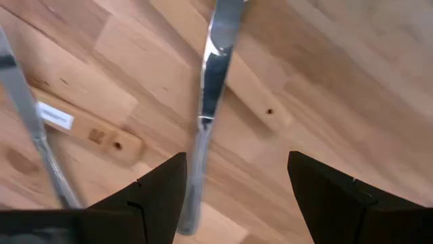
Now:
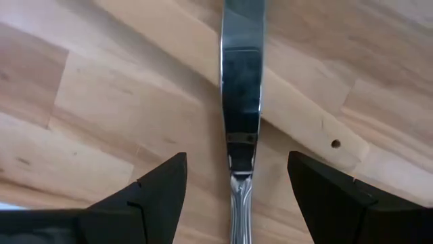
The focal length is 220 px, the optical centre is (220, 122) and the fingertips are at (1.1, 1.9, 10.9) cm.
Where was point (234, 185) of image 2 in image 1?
[200, 127]
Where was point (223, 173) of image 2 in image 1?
[194, 117]
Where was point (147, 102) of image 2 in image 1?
[155, 59]
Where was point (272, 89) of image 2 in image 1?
[237, 69]
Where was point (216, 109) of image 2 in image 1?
[197, 74]
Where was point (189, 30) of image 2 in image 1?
[190, 17]
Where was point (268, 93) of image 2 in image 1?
[233, 71]
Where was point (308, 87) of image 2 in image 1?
[261, 72]
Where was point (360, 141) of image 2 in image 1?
[286, 113]
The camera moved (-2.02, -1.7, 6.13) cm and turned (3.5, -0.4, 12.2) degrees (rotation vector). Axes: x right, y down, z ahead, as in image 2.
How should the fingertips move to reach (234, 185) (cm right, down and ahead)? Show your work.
In image 1: (200, 127)
Lens distortion: small
With the camera's turn undone = (200, 127) rotated by (-3.5, 0.4, -12.2) degrees = (204, 144)
Disparity in y = 144 - 185 = -41 px
Pixels from centre = 144 - 122 = 22 px
Depth = (focal length * move down - pixels from centre * move ahead) / disparity = (220 * (-1.7) - 22 * 6.13) / (-41) = (-374 - 134.86) / (-41) = -508.86 / (-41) = 12.4 cm
Right of the camera = (x - centre x) * depth / focal length = (234 - 220) * 12.4 / 220 = 0.8 cm
Down from the camera = (y - centre y) * depth / focal length = (185 - 122) * 12.4 / 220 = 3.6 cm
From the fingertips = (right, down, depth) - fingertips = (0.8, 3.6, 12.4) - (1.1, 1.9, 10.9) = (-0.3, 1.7, 1.5) cm
Would the fingertips close on that exact spot? no
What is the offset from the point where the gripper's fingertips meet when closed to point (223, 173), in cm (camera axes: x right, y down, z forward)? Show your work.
In image 1: (194, 117)
Lens distortion: small
With the camera's turn undone = (194, 117) rotated by (-3.5, 0.4, -12.2) degrees = (196, 136)
Disparity in y = 136 - 173 = -37 px
Pixels from centre = 136 - 122 = 14 px
Depth = (focal length * move down - pixels from centre * move ahead) / disparity = (220 * (-1.7) - 14 * 6.13) / (-37) = (-374 - 85.82) / (-37) = -459.82 / (-37) = 12.4 cm
Right of the camera = (x - centre x) * depth / focal length = (223 - 220) * 12.4 / 220 = 0.2 cm
Down from the camera = (y - centre y) * depth / focal length = (173 - 122) * 12.4 / 220 = 2.9 cm
From the fingertips = (right, down, depth) - fingertips = (0.2, 2.9, 12.4) - (1.1, 1.9, 10.9) = (-0.9, 1.0, 1.5) cm
Would the fingertips close on that exact spot? maybe
